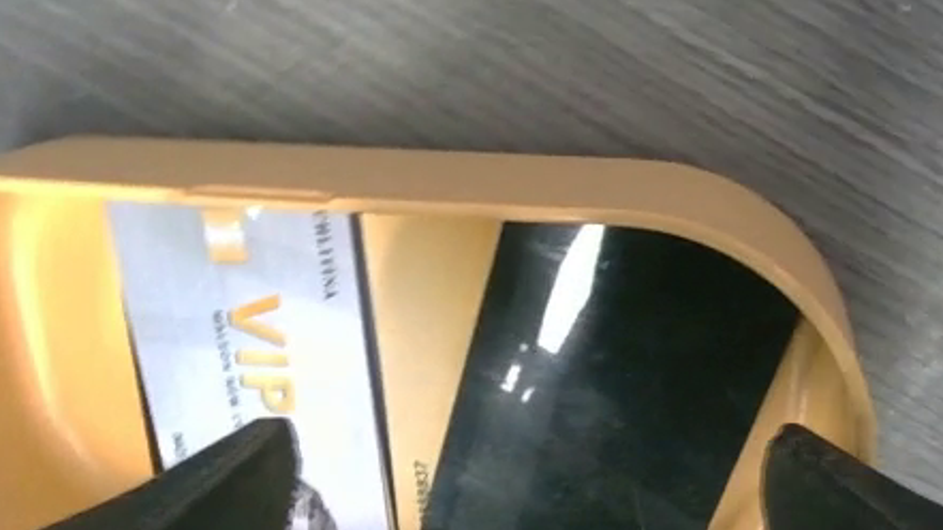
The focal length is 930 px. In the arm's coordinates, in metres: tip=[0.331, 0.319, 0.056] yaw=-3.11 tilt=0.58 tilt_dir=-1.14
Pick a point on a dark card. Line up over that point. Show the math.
Dark card: at (610, 417)
Going straight down, the gripper lands at: (559, 380)
Offset right in the image: about 0.010 m
Offset up in the image: about -0.006 m
Image right, in the arm's axes = (cos(yaw), sin(yaw)) = (cos(-3.11), sin(-3.11)) = (-1.000, -0.032)
Image up, in the arm's axes = (-sin(yaw), cos(yaw)) = (0.032, -1.000)
Move = offset right * image right + offset up * image up = 0.010 * (-1.000, -0.032) + (-0.006) * (0.032, -1.000) = (-0.010, 0.006) m
Target = tip + move = (0.331, 0.319) + (-0.010, 0.006) = (0.321, 0.325) m
Distance to move = sqrt((-0.010)^2 + 0.006^2) = 0.012 m
Lined up already (within 0.02 m)? 0.012 < 0.02, so yes
